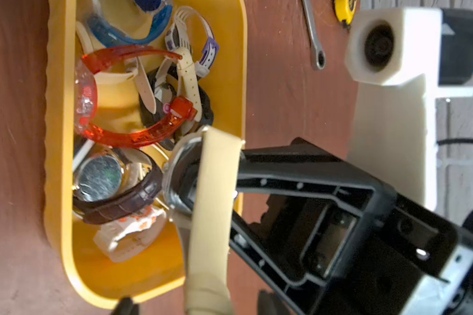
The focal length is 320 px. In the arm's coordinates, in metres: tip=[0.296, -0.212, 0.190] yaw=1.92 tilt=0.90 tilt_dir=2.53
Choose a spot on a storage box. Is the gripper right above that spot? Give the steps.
Storage box: pixel (60, 79)
Going straight down, the gripper lands at: (203, 301)
Gap right in the picture ≈ 0.009 m (measured in the arm's xy plane; from this camera angle, the point appears left of the landing spot)
Gap up in the picture ≈ 0.075 m
Picture right, in the arm's axes = (cos(yaw), sin(yaw)) = (cos(1.92), sin(1.92)) = (-0.342, 0.940)
Picture up, in the arm's axes = (-sin(yaw), cos(yaw)) = (-0.940, -0.342)
Move = gap right * picture right + gap up * picture up = 0.009 * (-0.342, 0.940) + 0.075 * (-0.940, -0.342) = (-0.074, -0.017) m
Target = tip + move = (0.296, -0.212) + (-0.074, -0.017) = (0.222, -0.229) m
Length of the move = sqrt((-0.074)^2 + (-0.017)^2) = 0.076 m
Lined up (within 0.02 m)? 0.076 >= 0.02, so no
